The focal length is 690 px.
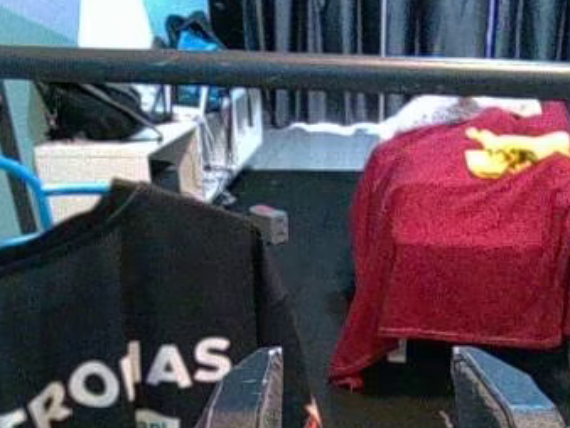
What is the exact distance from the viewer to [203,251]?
434 millimetres

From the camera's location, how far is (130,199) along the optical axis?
0.41 metres

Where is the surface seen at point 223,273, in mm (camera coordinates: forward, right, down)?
(444, -40, 38)

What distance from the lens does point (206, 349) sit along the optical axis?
1.469 feet

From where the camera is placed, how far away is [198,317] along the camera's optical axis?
0.44m

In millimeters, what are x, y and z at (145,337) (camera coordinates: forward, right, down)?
(431, -88, 78)

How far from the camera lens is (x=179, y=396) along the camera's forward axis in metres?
0.45

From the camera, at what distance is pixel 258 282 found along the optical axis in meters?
0.46

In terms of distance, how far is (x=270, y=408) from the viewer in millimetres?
94

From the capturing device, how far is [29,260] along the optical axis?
1.280 feet

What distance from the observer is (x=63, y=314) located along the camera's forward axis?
15.91 inches

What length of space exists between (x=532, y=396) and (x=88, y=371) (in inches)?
14.82

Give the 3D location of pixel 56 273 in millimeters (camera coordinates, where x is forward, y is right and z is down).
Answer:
(397, -132, 34)
